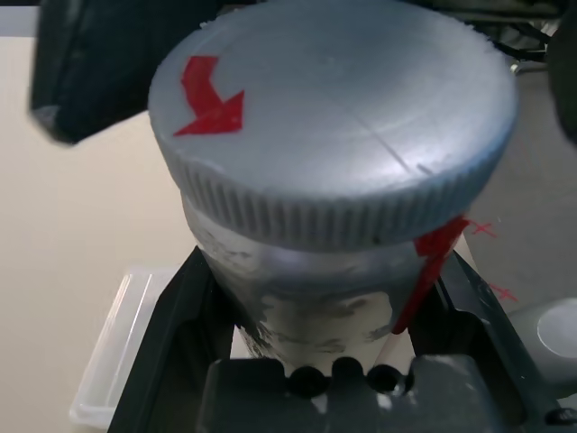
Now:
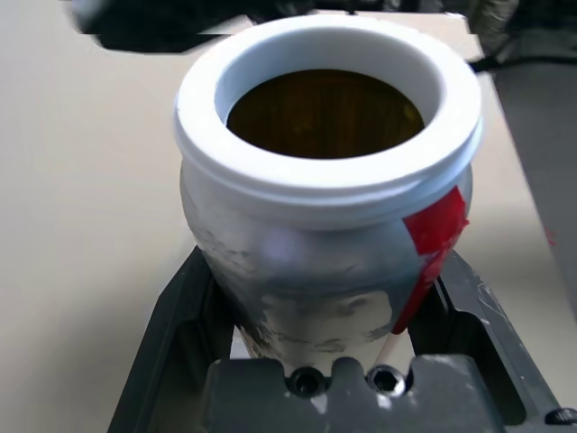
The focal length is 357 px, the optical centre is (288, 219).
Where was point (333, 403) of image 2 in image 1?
on the gripper
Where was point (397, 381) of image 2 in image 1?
on the gripper
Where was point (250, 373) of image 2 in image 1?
on the gripper
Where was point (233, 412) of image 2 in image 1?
on the gripper
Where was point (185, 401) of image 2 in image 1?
on the gripper
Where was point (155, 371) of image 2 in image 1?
on the gripper
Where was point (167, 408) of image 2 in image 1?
on the gripper
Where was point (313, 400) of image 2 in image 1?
on the gripper
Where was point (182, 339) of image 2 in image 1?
on the gripper
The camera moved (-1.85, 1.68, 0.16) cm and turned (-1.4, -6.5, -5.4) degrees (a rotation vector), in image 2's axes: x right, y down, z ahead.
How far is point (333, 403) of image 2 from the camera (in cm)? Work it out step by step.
Same point in image 1: it moves with the camera, so can't triangulate
Depth by eye ≈ 5.6 cm
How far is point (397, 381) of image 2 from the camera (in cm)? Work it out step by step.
Same point in image 1: it moves with the camera, so can't triangulate
Depth by eye ≈ 6.1 cm
